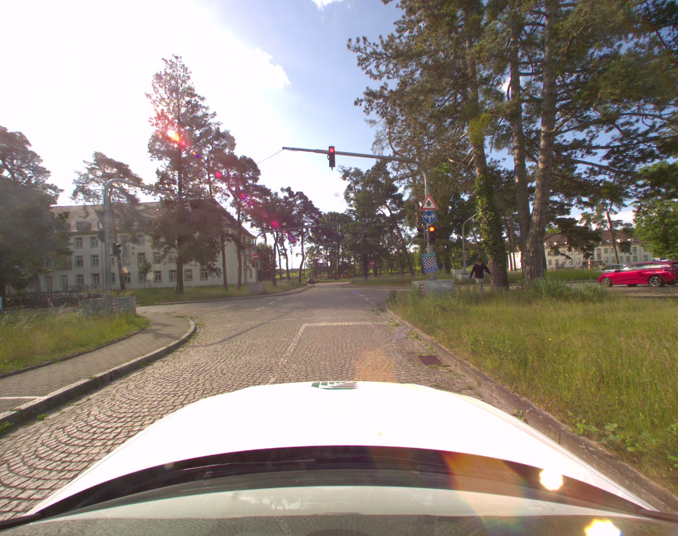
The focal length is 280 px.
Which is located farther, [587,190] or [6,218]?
[6,218]

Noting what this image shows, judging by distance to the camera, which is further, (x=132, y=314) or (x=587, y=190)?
(x=587, y=190)

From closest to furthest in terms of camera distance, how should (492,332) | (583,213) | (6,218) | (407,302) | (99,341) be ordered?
(492,332) < (99,341) < (407,302) < (6,218) < (583,213)

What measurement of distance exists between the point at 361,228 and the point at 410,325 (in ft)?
114

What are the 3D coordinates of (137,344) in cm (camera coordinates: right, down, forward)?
(-519, 194, 706)

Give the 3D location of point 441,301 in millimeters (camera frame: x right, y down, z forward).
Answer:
(3293, 1074, 9200)

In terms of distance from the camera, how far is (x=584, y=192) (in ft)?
51.4

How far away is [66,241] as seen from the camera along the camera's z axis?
2764cm

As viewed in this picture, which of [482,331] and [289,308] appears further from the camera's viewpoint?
[289,308]

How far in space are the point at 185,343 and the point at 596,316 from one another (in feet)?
32.7

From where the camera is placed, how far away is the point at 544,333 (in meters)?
5.28

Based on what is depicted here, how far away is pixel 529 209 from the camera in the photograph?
506 inches

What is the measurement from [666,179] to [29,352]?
69.2 ft

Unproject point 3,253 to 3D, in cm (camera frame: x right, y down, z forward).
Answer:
(-2890, -125, 2339)

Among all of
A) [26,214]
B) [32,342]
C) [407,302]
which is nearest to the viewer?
[32,342]

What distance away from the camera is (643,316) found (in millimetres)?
5971

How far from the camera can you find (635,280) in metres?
17.1

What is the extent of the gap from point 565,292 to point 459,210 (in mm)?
34727

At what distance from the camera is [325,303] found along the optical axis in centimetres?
1622

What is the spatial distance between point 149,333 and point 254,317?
390cm

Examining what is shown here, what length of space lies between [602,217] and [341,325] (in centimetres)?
9268

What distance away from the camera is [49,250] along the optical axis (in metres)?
27.1

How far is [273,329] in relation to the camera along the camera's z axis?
843 centimetres
